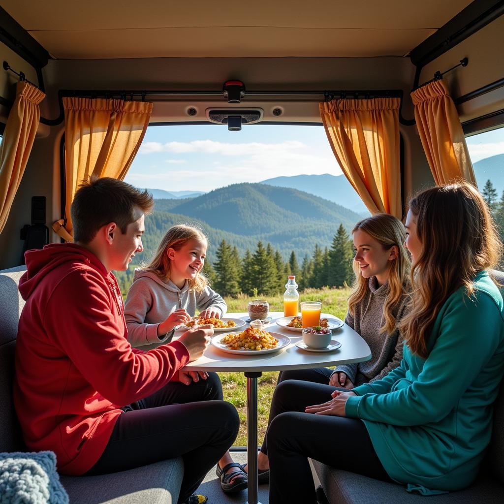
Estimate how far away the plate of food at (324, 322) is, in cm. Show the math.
Edge pixels: (276, 324), (344, 324)
Actual size ≈ 32.9 cm
Size in the image = 344 - 276 = 68 px
Focal length ≈ 420 px
Depth = focal length * actual size / size in the image = 420 * 32.9 / 68 = 203.2 cm
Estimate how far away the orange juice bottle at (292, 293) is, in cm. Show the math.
Edge pixels: (291, 275), (291, 316)
Actual size ≈ 22.4 cm
Size in the image = 316 - 275 = 41 px
Depth = focal length * actual size / size in the image = 420 * 22.4 / 41 = 229.5 cm
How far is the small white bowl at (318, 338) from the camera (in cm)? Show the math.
Edge pixels: (302, 337), (331, 337)
Actual size ≈ 11.5 cm
Size in the image = 331 - 302 = 29 px
Depth = focal length * actual size / size in the image = 420 * 11.5 / 29 = 166.6 cm
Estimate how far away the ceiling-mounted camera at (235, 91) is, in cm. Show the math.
Edge pixels: (233, 79), (233, 103)
Actual size ≈ 15.8 cm
Size in the image = 103 - 79 = 24 px
Depth = focal length * actual size / size in the image = 420 * 15.8 / 24 = 276.5 cm
